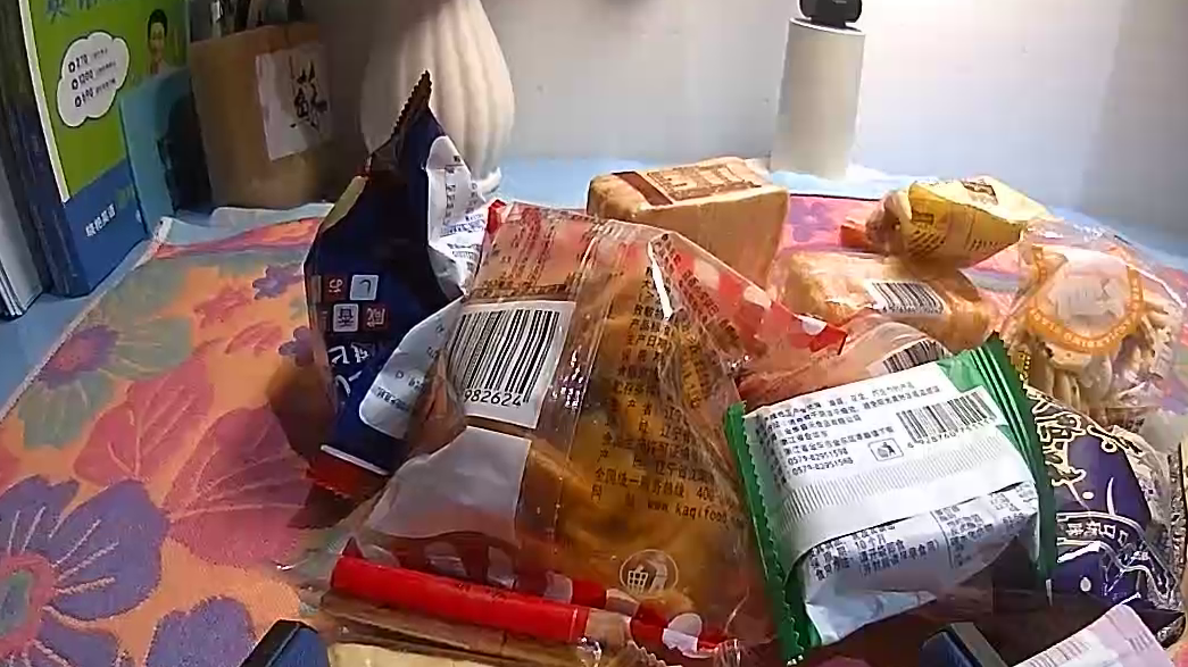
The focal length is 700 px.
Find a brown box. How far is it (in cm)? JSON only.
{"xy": [702, 203], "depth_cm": 24.9}
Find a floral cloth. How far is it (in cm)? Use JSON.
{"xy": [40, 511], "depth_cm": 17.6}
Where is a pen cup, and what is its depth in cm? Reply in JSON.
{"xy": [258, 111], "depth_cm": 36.1}
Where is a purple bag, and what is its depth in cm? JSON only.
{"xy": [1111, 511], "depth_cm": 13.2}
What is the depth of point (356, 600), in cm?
12.8
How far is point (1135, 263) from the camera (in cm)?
19.8
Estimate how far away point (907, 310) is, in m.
0.231
